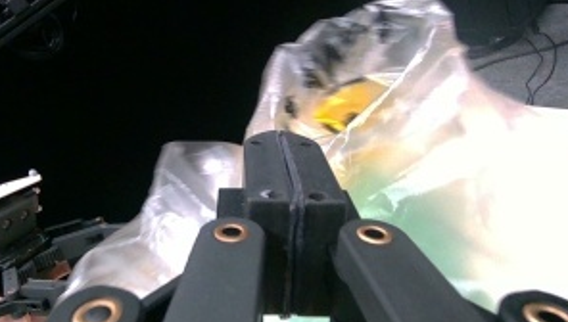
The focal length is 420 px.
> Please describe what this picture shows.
A black robotic gripper with closed jaws is positioned in front of crumpled clear plastic, with a yellow item visible at the plastic, a dark area behind, and a bright surface to the right.
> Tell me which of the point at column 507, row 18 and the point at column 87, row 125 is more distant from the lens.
the point at column 507, row 18
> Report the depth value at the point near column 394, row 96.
164 millimeters
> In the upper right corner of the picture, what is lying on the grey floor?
Thin dark cables.
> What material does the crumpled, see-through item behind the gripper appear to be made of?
It appears to be made of thin, clear plastic.
